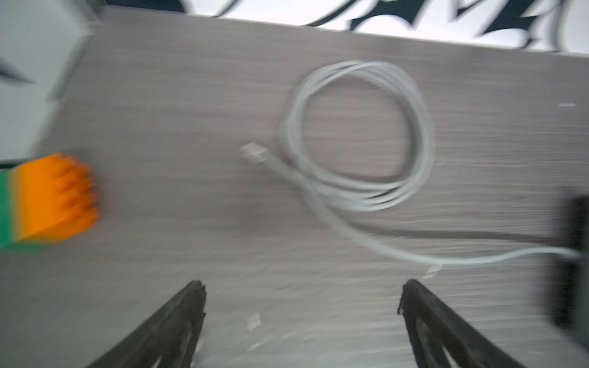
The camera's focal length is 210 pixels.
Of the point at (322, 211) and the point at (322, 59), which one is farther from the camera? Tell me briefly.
The more distant is the point at (322, 59).
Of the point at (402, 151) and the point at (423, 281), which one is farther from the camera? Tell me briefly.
The more distant is the point at (402, 151).
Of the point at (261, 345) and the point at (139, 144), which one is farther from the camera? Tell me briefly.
The more distant is the point at (139, 144).
